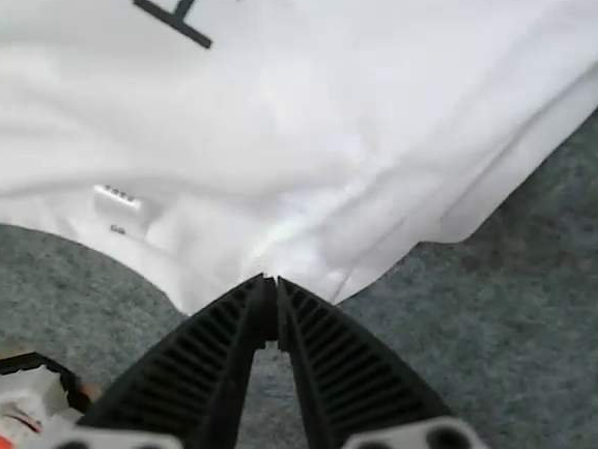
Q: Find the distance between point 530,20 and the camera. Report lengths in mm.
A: 111
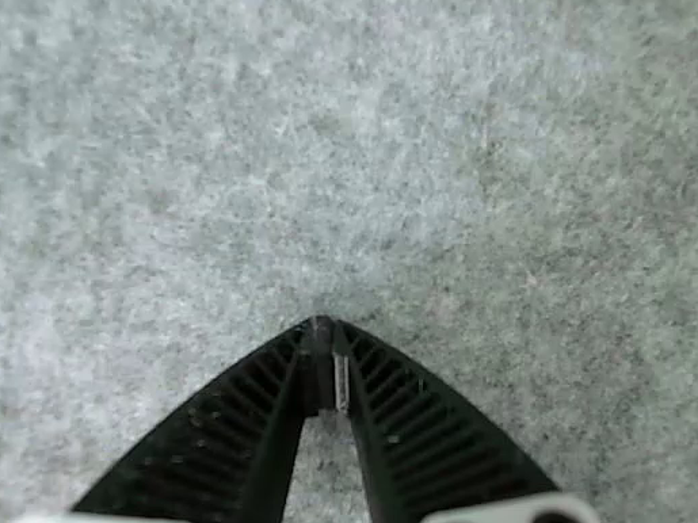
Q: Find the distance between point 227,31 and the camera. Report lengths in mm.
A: 111
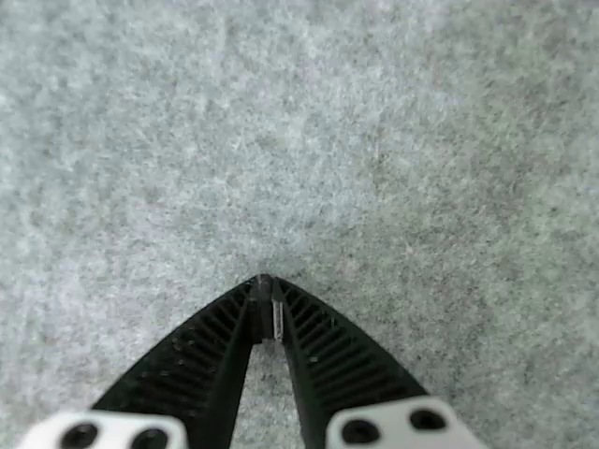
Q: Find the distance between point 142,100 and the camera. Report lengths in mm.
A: 113
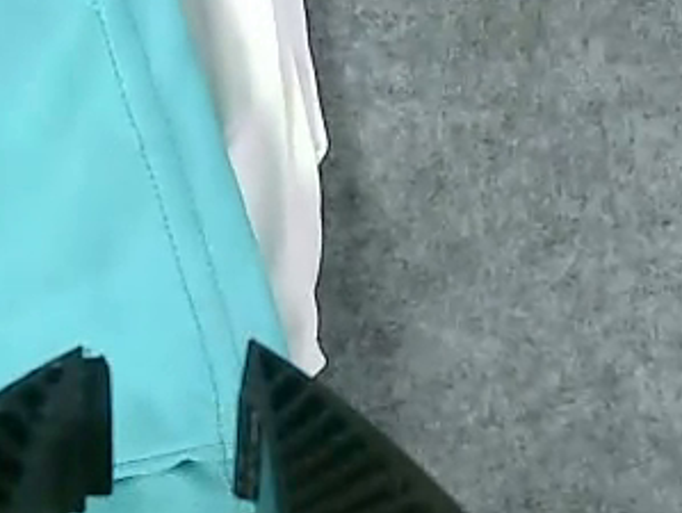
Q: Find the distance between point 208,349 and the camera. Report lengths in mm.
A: 218
